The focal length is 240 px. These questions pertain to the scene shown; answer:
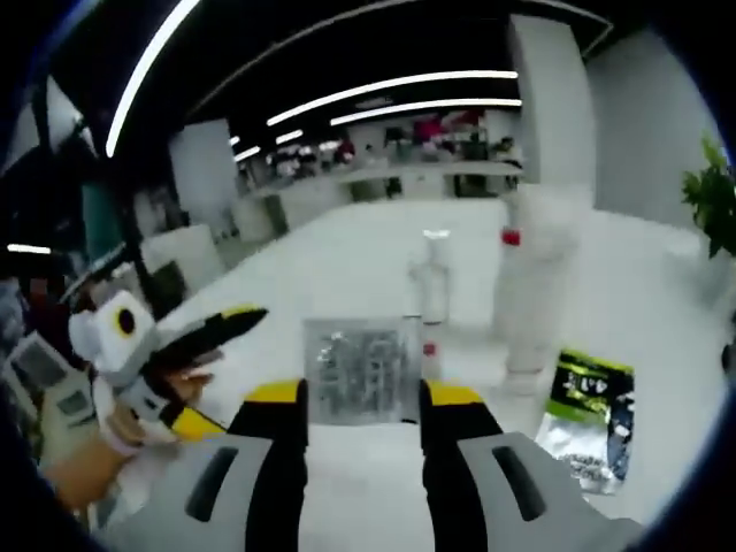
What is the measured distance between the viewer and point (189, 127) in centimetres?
309.5

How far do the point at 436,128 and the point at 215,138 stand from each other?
4.217 m

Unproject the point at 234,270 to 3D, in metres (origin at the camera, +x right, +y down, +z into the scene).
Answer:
(-0.376, -0.014, 0.627)

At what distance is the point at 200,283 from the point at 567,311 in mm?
2171

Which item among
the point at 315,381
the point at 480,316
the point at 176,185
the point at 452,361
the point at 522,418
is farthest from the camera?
the point at 176,185

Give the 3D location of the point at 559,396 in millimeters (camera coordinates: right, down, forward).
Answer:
(193, 120, 163)

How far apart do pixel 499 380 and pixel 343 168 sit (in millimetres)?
4800

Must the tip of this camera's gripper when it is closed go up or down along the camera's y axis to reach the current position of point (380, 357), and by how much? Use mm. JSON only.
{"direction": "up", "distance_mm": 21}

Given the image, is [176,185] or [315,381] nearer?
[315,381]

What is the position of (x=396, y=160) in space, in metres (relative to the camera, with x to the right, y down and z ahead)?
(0.579, -2.211, 4.292)

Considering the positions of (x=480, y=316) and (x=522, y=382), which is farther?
(x=480, y=316)

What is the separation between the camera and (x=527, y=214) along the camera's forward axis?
0.421ft

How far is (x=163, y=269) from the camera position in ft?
4.342

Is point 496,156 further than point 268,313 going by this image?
Yes

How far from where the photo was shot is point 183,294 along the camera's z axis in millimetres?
1486

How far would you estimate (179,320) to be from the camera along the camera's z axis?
0.426 metres

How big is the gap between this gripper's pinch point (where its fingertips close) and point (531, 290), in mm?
120

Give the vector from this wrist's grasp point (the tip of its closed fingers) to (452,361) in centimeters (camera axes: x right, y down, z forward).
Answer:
(8.6, 4.2, 12.4)

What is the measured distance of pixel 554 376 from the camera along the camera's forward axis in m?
0.186

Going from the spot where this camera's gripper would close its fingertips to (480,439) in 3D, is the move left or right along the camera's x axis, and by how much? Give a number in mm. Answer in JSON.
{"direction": "right", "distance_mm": 24}

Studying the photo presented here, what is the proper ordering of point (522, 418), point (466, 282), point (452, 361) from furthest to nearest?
point (466, 282) > point (452, 361) > point (522, 418)

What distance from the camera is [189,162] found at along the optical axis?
3356 millimetres

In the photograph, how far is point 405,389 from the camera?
0.320 ft

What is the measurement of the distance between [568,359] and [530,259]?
17.0 centimetres

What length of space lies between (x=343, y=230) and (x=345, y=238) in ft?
0.300

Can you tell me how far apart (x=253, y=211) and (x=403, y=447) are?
3941 millimetres

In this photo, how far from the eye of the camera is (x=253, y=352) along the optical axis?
1.034ft
